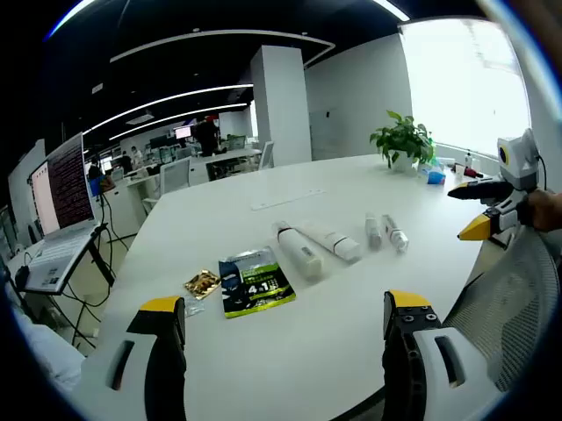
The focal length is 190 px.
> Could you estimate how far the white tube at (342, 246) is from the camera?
about 34.3 centimetres
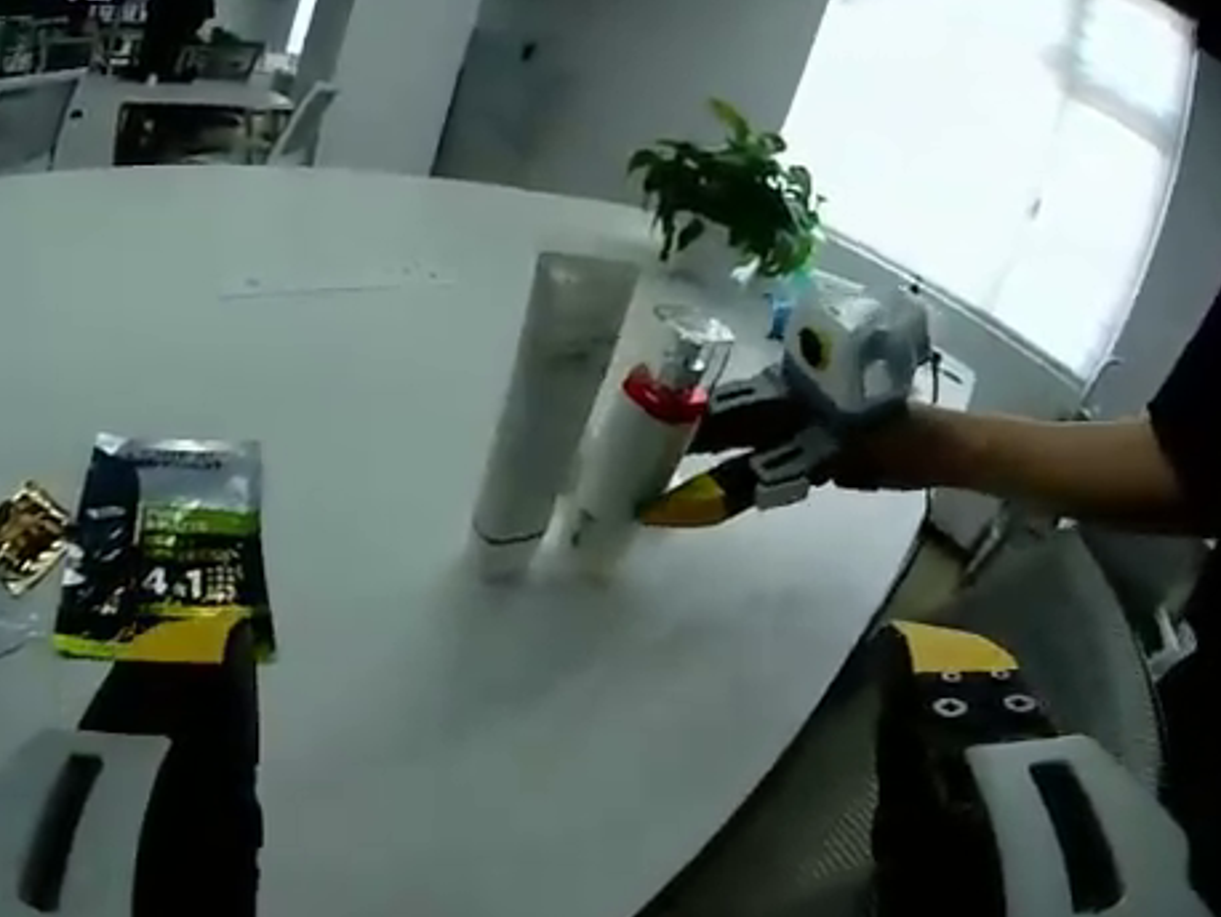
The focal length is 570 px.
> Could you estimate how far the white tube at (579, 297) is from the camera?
about 23.2 centimetres
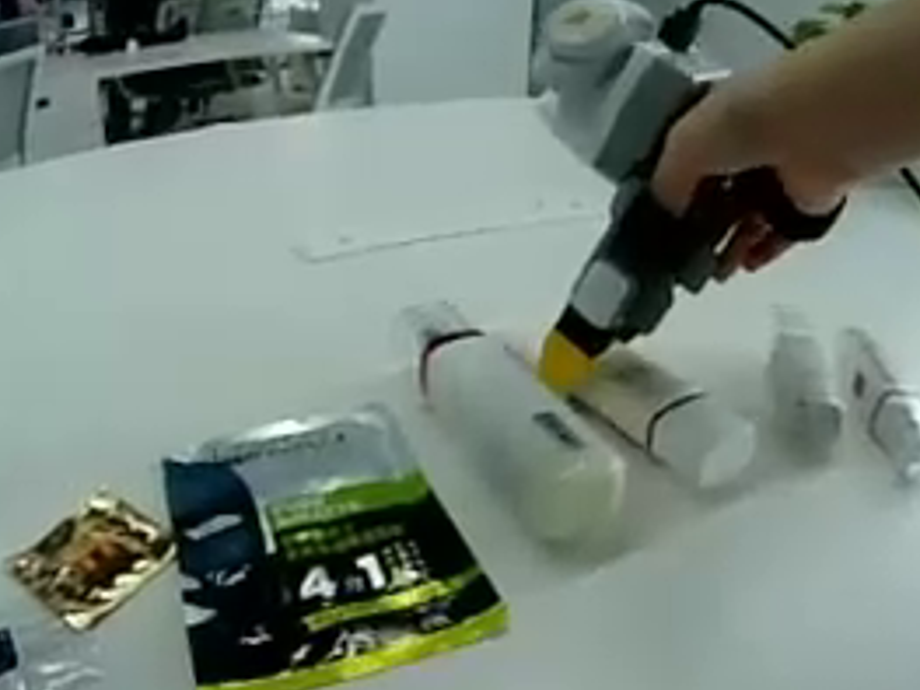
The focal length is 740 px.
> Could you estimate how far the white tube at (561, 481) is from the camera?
about 29.2 centimetres
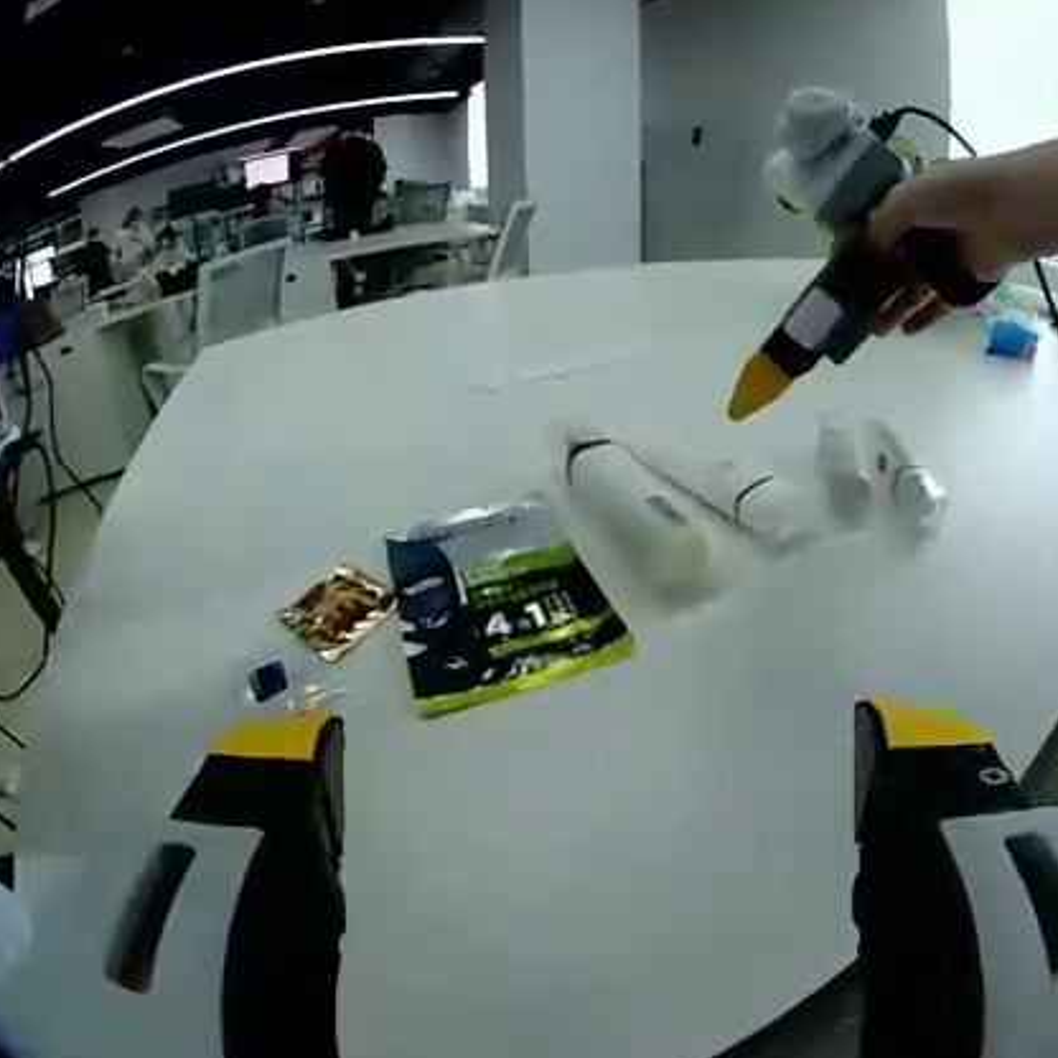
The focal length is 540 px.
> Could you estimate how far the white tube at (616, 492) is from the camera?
about 34.1 centimetres
